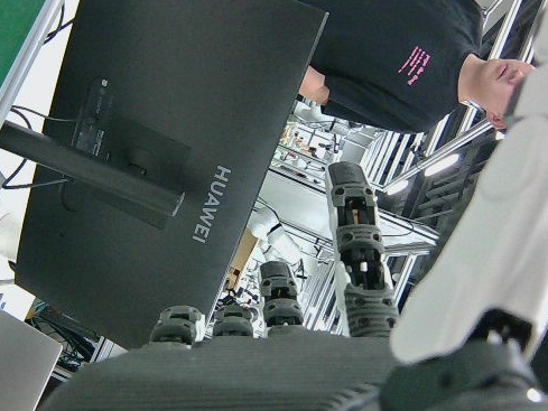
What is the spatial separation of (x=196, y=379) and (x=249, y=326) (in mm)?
130

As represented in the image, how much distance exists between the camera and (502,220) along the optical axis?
7.4 cm

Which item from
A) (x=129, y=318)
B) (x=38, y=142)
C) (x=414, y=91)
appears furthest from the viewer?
(x=414, y=91)

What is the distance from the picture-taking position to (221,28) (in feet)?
2.071

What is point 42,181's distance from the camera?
718 millimetres

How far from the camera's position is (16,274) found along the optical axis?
777 millimetres

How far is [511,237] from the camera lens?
0.072 metres

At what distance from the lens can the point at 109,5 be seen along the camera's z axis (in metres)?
0.657

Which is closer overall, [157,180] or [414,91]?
[157,180]

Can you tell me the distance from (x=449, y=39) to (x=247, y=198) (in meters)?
1.103

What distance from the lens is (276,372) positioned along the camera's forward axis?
0.089 m

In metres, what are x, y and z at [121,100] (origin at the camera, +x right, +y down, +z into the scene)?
(-0.201, -0.139, 0.676)

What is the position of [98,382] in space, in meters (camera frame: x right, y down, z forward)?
(-0.029, 0.030, 0.085)

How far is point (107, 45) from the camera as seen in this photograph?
66.7cm

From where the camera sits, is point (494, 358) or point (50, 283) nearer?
point (494, 358)

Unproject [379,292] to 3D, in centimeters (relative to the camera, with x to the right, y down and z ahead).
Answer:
(3.6, 3.0, 18.0)

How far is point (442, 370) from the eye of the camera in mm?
71

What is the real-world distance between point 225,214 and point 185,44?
220 mm

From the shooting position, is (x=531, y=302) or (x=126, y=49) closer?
(x=531, y=302)

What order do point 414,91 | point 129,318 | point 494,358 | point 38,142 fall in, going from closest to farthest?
point 494,358 → point 38,142 → point 129,318 → point 414,91

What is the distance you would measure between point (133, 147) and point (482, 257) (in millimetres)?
652

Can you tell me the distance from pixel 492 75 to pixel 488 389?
1.549m

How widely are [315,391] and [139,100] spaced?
0.638 meters
